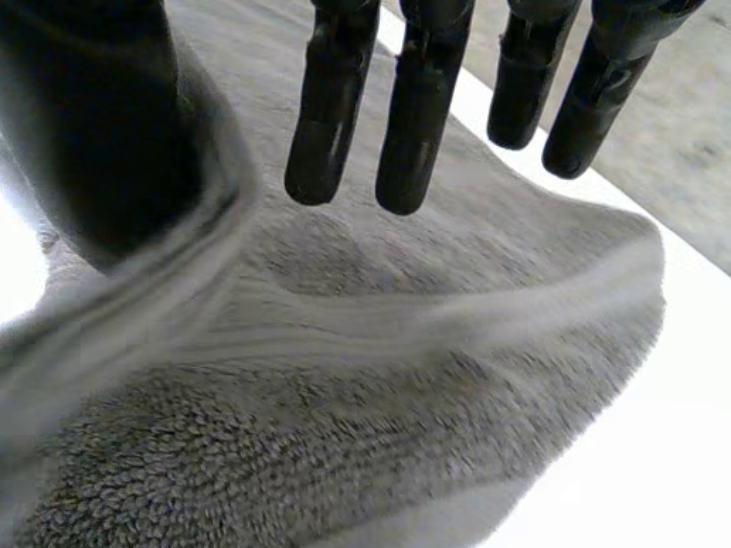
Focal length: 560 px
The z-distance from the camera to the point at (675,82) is 0.56 m.
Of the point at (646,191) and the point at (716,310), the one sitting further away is the point at (646,191).
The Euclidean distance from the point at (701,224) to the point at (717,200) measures 0.03 m.
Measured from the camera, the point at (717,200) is 0.55 m away.
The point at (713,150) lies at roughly 0.55 m from the camera.
